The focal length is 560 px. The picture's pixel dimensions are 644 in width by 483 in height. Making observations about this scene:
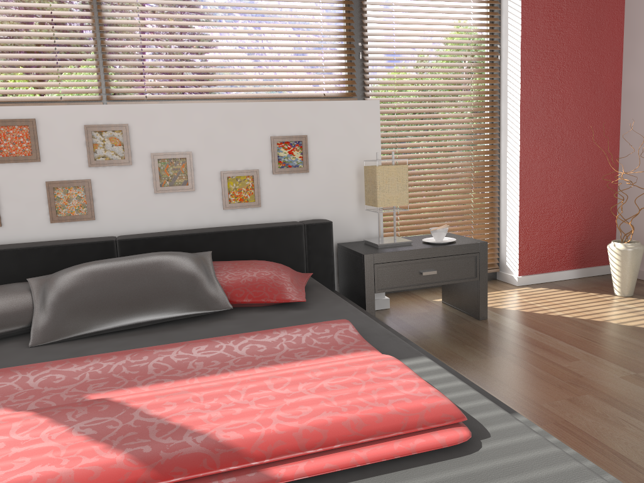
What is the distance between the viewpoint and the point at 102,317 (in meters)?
2.00

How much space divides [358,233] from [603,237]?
6.10ft

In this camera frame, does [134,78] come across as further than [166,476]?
Yes

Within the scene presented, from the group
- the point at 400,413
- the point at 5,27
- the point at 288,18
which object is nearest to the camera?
the point at 400,413

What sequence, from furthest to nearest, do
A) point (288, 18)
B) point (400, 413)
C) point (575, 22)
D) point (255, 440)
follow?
point (575, 22) > point (288, 18) > point (400, 413) > point (255, 440)

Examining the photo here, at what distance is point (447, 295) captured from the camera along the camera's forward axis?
3290 millimetres

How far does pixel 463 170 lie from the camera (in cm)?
365

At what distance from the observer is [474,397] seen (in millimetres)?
1380

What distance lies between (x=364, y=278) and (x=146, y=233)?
1089mm

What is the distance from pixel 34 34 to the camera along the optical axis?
280cm

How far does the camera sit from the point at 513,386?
7.07ft

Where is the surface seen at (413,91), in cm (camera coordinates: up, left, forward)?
(95, -58, 353)

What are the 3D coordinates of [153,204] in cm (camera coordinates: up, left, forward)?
(19, 85, 282)

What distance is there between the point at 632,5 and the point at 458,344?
2.60m

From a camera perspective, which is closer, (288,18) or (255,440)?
(255,440)

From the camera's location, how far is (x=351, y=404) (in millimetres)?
1256

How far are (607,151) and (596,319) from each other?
55.5 inches

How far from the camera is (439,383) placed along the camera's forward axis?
4.83ft

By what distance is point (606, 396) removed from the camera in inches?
80.1

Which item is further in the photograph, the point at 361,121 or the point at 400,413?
the point at 361,121

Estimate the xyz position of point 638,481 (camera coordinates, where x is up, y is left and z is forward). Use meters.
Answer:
(-0.65, -0.86, 1.52)

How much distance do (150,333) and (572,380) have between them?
5.32 ft

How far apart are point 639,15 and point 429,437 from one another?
11.5 ft
